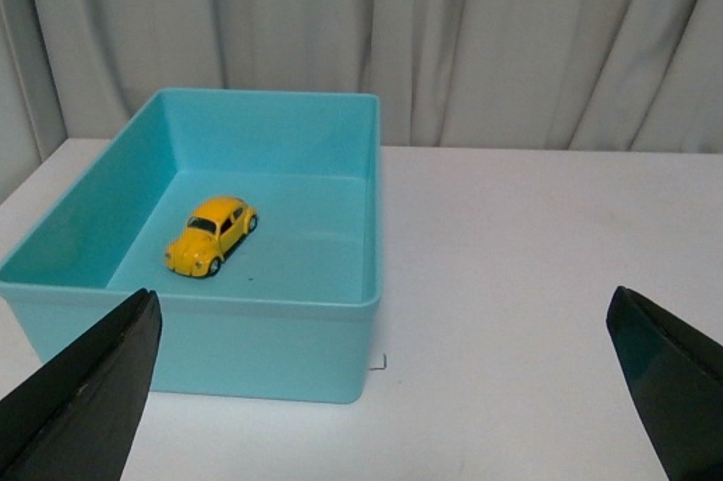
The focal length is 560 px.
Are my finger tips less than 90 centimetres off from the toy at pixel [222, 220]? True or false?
true

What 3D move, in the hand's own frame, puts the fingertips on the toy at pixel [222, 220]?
left: 9.7 centimetres, down: 20.2 centimetres, forward: 31.7 centimetres

